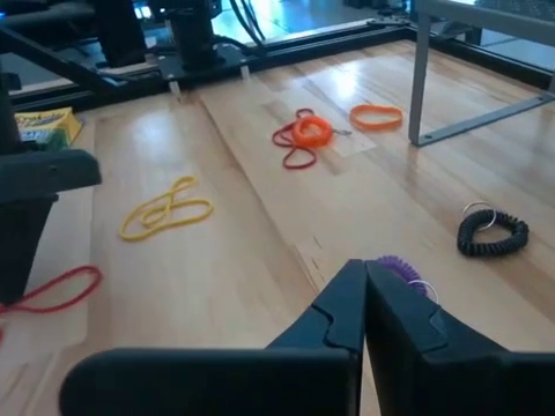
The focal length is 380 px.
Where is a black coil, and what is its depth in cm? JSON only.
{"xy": [496, 249], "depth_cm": 25.4}
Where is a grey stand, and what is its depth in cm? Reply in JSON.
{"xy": [420, 140], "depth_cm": 38.4}
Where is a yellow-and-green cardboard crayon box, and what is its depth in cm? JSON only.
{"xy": [50, 127], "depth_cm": 42.0}
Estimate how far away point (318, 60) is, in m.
0.619
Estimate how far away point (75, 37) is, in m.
0.831
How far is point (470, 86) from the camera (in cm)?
49.5
